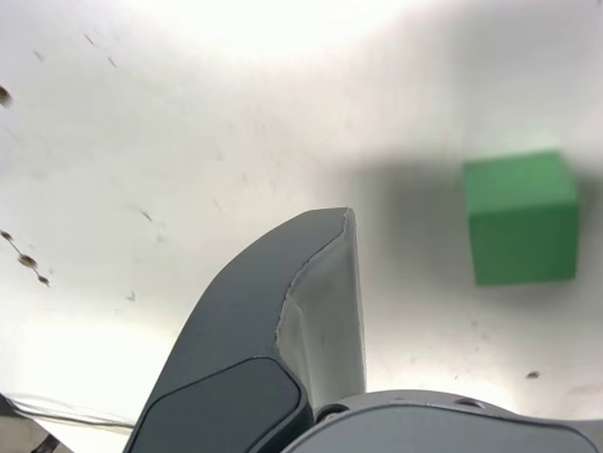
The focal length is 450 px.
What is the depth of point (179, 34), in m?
0.179
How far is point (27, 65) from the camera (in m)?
0.197
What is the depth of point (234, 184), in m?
0.223
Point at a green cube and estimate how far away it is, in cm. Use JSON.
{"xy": [521, 198], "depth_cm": 16.8}
